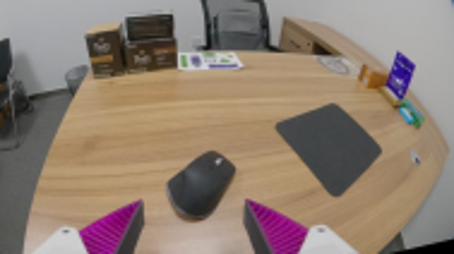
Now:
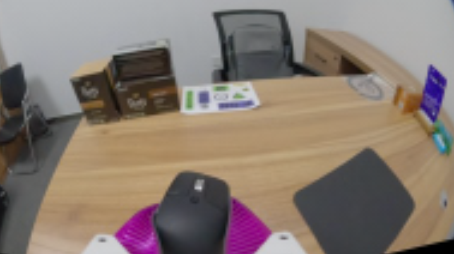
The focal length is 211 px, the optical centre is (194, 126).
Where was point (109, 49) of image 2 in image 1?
[95, 26]
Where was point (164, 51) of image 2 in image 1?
[170, 17]
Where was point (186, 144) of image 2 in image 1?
[185, 90]
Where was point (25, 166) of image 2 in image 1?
[6, 142]
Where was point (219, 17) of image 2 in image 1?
[205, 1]
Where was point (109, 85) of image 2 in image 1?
[119, 42]
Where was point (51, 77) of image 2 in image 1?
[36, 53]
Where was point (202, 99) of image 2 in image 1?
[195, 61]
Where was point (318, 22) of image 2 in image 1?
[295, 13]
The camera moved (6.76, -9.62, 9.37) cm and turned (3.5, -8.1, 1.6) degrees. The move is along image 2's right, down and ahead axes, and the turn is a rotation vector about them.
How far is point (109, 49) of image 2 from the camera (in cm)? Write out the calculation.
Same point in image 1: (95, 26)
Lens distortion: too large to triangulate
Estimated depth ≈ 157.0 cm
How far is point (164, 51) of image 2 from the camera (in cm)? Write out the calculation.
Same point in image 1: (170, 17)
Lens distortion: too large to triangulate
Estimated depth ≈ 45.0 cm
